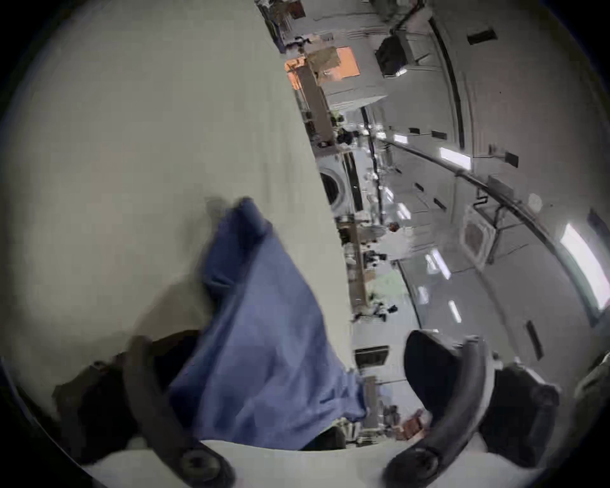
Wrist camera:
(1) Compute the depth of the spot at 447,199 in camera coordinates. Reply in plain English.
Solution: The camera is separated from the spot at 447,199 by 588.3 cm.
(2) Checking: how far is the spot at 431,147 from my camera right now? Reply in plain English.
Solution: The spot at 431,147 has a depth from the camera of 574.9 cm.
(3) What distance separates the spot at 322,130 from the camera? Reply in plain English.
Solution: From where the picture was taken, the spot at 322,130 is about 136.6 cm away.
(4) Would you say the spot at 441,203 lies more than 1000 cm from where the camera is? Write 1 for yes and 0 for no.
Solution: 0
